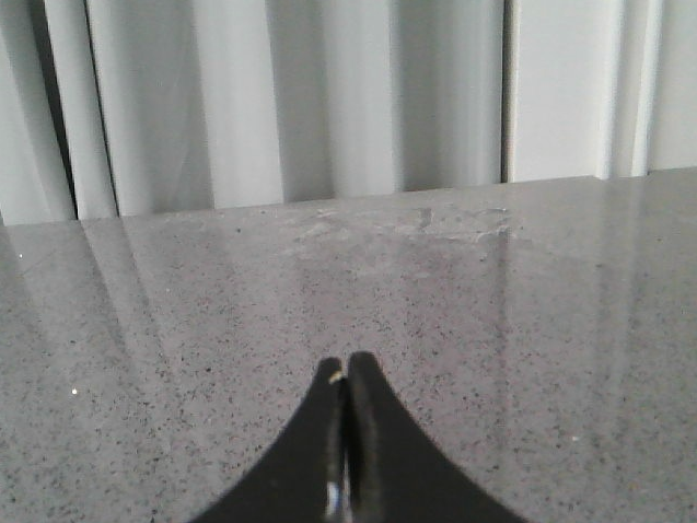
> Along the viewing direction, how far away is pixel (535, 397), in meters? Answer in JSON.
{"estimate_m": 0.286}
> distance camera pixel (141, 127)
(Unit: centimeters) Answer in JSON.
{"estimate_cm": 71.1}
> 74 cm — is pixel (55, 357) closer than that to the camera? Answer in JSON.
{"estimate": true}
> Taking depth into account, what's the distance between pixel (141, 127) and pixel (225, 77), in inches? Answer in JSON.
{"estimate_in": 5.2}
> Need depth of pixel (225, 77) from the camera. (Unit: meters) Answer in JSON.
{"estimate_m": 0.685}
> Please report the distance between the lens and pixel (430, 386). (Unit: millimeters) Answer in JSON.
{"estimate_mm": 306}
